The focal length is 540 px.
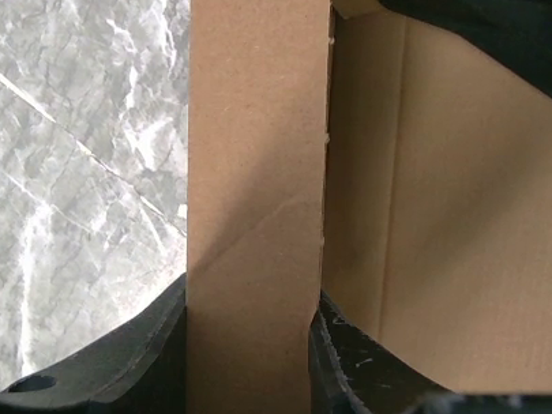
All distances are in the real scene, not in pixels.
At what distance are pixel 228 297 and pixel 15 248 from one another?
19.0cm

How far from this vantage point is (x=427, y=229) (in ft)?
0.759

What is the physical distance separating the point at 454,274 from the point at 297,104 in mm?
152

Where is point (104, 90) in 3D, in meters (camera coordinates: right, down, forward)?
(-0.079, -0.054, 0.247)

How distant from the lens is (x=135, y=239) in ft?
0.828

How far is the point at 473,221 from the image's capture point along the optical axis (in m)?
0.228

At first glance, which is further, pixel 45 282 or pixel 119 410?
pixel 45 282

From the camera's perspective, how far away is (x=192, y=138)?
111 millimetres

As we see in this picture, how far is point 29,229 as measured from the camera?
0.853ft

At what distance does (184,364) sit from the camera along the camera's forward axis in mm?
111

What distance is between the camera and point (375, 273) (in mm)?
235

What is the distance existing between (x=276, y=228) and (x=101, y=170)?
6.47 inches

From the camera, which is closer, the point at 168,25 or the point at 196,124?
the point at 196,124

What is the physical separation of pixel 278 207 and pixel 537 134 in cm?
15.7

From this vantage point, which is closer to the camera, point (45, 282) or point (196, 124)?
point (196, 124)

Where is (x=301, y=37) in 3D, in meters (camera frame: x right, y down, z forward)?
(0.005, -0.034, 0.107)

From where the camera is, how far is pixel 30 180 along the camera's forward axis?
10.12 inches

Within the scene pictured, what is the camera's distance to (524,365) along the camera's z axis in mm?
233

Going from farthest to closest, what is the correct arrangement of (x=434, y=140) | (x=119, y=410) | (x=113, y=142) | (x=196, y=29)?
1. (x=113, y=142)
2. (x=434, y=140)
3. (x=196, y=29)
4. (x=119, y=410)

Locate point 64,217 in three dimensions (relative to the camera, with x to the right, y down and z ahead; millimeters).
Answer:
(-102, 5, 256)

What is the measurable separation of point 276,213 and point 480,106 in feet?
0.482

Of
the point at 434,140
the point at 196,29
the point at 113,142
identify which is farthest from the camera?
the point at 113,142

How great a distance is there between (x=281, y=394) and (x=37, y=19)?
21.6cm
